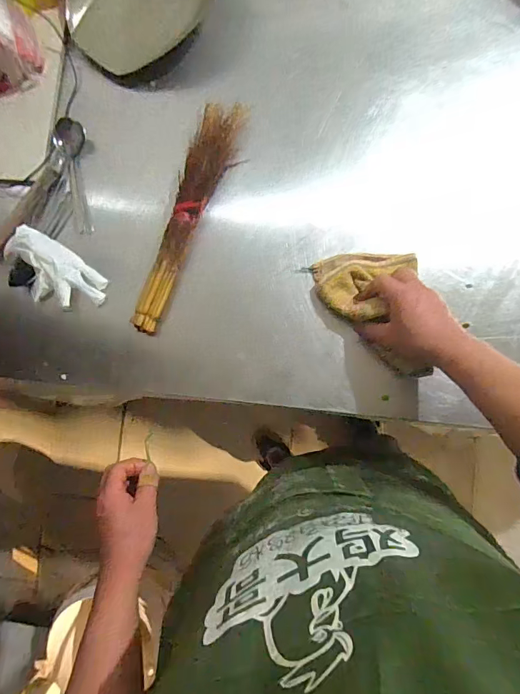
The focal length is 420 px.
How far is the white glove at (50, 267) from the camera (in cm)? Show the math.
Endpoints: (8, 241), (101, 305)
True size ≈ 16.5 cm
Apparent size = √((101 − 8)² + (305 − 241)²) = 113 px
Depth = focal length × true size / apparent size = 420 × 16.5 / 113 = 61.3 cm
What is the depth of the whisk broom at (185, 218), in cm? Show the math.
Endpoints: (227, 106), (149, 335)
True size ≈ 34.9 cm
Apparent size = √((227 − 149)² + (335 − 106)²) = 242 px
Depth = focal length × true size / apparent size = 420 × 34.9 / 242 = 60.6 cm
